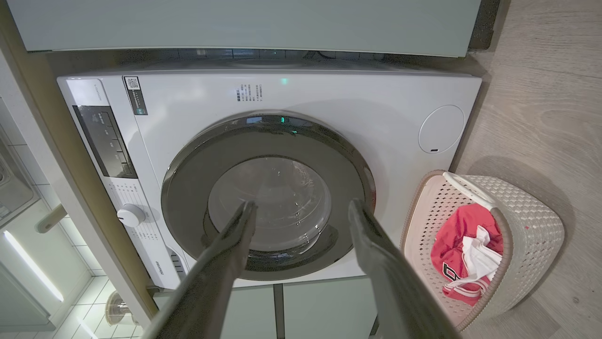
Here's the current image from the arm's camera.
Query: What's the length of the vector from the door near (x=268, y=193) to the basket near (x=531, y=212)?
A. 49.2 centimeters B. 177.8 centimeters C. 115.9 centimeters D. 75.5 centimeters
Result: A.
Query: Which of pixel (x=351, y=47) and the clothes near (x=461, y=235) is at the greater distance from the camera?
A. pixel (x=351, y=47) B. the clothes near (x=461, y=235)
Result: B.
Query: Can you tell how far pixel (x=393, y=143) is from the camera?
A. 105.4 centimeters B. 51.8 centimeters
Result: B.
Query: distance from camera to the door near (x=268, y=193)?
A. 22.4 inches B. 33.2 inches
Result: A.
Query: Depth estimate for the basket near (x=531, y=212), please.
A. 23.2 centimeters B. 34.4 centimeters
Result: B.
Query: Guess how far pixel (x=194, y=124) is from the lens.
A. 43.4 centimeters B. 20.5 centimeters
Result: A.
